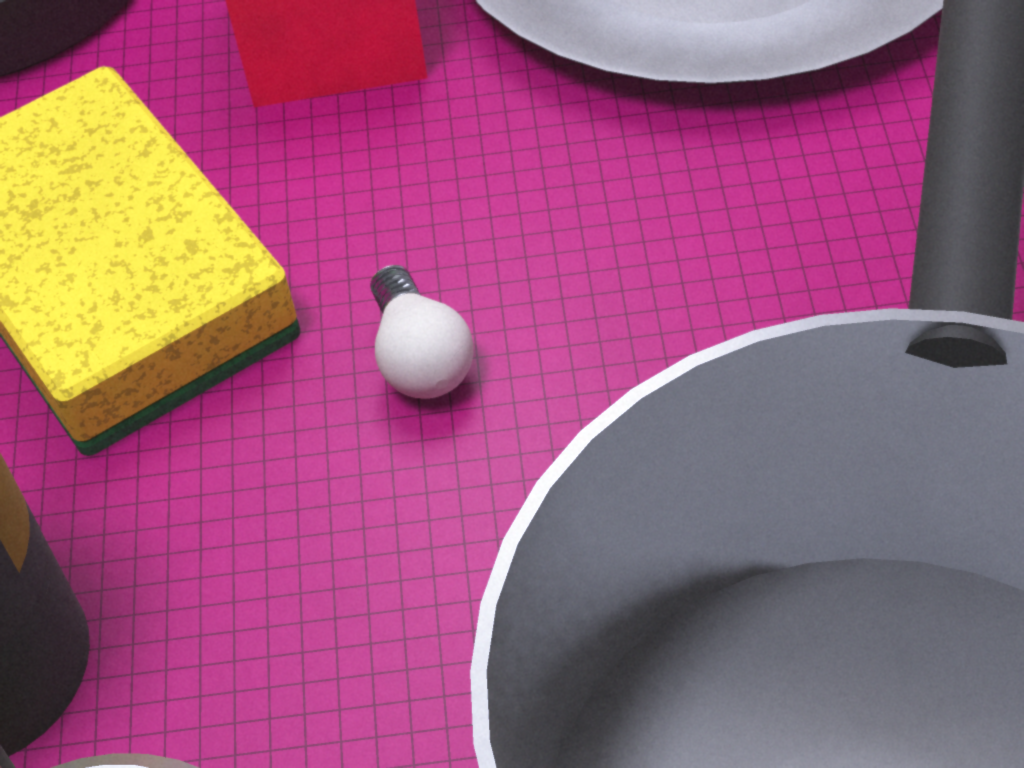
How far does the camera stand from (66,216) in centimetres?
51.8

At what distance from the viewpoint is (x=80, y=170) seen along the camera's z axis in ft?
1.735

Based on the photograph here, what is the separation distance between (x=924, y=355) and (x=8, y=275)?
0.830 feet

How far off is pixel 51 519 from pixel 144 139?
116mm

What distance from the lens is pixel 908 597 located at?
451 millimetres

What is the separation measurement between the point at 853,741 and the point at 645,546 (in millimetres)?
67

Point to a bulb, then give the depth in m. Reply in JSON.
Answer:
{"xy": [418, 338], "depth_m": 0.485}

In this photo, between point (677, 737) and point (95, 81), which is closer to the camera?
point (677, 737)

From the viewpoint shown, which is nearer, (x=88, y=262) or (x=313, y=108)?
(x=88, y=262)

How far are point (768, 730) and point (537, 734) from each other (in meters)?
0.060

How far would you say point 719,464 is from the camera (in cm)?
41.6

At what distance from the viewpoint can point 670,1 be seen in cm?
58.7

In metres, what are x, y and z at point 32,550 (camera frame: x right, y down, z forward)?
(-0.110, 0.038, 0.425)

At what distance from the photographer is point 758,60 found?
55.2 cm

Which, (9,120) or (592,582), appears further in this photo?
(9,120)

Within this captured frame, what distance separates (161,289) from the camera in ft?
1.637

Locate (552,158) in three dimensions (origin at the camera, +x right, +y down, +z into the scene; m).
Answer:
(0.012, -0.068, 0.555)

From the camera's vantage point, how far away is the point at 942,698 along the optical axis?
43.4 centimetres
